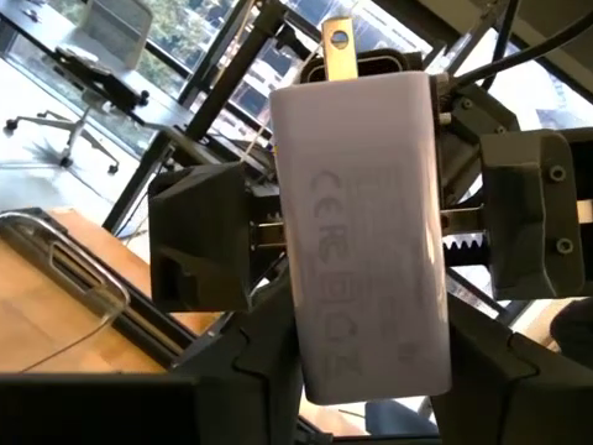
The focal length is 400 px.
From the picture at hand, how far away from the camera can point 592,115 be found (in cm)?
269.5

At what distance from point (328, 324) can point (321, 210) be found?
0.02 metres

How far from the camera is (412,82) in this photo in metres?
0.07

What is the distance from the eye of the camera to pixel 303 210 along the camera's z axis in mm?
76

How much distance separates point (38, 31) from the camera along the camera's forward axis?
1898 millimetres

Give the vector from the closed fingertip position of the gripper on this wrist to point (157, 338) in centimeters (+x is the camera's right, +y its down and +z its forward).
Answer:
(-20.8, 14.0, 45.4)

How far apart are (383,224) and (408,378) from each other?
3.0 cm

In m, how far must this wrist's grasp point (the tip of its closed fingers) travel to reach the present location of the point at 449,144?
0.12

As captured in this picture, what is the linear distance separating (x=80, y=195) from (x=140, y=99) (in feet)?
3.43

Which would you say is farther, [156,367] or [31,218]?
[31,218]

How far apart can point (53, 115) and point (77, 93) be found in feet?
1.20

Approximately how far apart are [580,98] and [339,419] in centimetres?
306.0

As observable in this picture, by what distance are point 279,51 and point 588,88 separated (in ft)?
8.31

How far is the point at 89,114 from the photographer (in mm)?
3200

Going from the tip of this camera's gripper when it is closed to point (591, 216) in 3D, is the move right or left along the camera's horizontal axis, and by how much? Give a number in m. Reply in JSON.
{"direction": "right", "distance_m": 0.092}

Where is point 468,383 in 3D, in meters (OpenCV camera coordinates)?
(0.031, 0.029, 0.068)

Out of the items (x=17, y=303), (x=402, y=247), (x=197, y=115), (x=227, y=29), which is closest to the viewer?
(x=402, y=247)

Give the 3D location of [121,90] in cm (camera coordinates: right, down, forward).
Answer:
(-76.0, -57.4, 179.6)

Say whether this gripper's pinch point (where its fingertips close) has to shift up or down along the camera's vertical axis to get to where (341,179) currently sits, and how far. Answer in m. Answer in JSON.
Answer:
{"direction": "up", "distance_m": 0.028}

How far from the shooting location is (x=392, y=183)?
73 millimetres

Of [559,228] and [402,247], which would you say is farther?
[559,228]

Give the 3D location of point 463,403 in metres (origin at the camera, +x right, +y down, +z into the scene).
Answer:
(0.031, 0.033, 0.070)

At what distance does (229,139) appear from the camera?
1.12 meters

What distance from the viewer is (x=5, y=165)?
238.3 cm

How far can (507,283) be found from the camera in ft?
0.45

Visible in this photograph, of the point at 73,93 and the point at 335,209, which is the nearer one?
the point at 335,209

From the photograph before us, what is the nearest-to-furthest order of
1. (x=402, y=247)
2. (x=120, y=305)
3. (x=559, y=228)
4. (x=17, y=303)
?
(x=402, y=247), (x=559, y=228), (x=17, y=303), (x=120, y=305)
